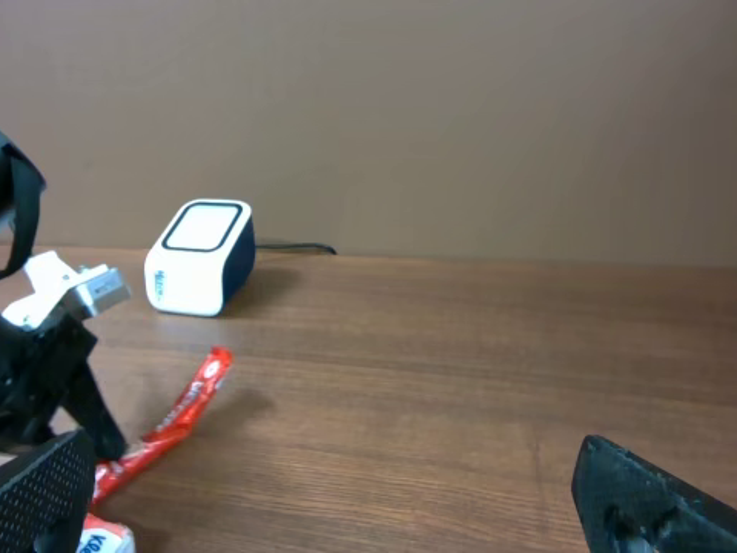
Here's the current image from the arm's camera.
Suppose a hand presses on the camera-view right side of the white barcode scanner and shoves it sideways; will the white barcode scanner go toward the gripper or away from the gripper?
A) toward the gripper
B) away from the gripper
B)
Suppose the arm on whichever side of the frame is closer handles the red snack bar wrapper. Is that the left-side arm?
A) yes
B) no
A)
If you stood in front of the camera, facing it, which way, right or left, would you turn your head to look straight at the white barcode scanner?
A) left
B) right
B)
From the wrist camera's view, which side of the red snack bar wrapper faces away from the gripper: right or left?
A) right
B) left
B)
